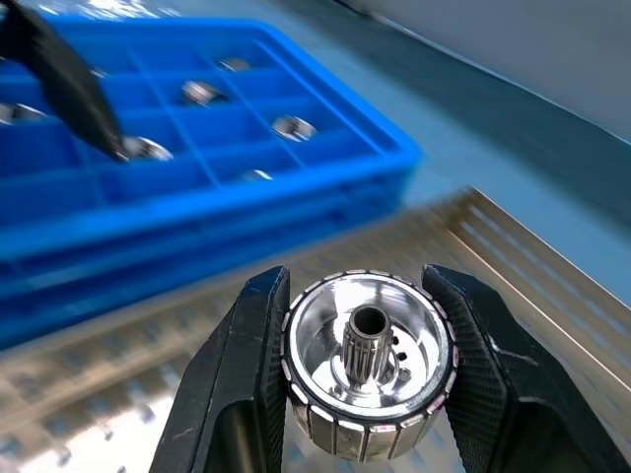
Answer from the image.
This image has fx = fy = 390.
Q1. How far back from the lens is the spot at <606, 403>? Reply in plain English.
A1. The z-distance from the camera to the spot at <606, 403> is 0.216 m.

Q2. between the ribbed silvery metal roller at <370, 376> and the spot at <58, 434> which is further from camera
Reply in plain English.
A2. Comparing how far the ribbed silvery metal roller at <370, 376> and the spot at <58, 434> are from the camera, the farther is the spot at <58, 434>.

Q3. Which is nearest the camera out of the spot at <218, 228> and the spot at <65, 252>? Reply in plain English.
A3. From the camera's viewpoint, the closer of the spot at <218, 228> and the spot at <65, 252> is the spot at <65, 252>.

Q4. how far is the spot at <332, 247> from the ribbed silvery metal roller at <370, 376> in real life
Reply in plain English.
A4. The real-world distance between the ribbed silvery metal roller at <370, 376> and the spot at <332, 247> is approximately 0.164 m.

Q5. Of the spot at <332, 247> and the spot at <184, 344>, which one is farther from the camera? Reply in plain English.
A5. For the spot at <184, 344> versus the spot at <332, 247>, the deeper object is the spot at <332, 247>.

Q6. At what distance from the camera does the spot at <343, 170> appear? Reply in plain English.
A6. From where the picture was taken, the spot at <343, 170> is about 0.214 m away.

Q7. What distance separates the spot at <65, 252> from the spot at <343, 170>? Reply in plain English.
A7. The estimated distance from the spot at <343, 170> to the spot at <65, 252> is 0.138 m.

